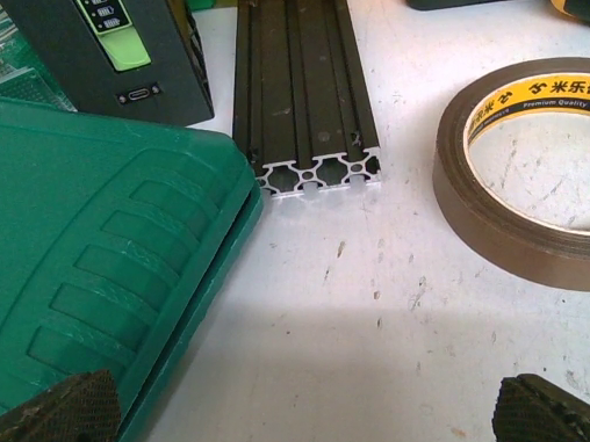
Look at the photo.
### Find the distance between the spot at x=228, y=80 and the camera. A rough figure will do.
about 25 cm

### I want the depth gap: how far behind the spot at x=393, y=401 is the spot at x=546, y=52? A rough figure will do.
about 8 cm

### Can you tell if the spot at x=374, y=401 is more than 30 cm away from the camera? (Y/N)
N

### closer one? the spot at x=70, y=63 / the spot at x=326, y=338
the spot at x=326, y=338

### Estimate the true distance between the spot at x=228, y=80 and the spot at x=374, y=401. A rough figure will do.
about 18 cm

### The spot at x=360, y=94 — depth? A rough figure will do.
about 20 cm

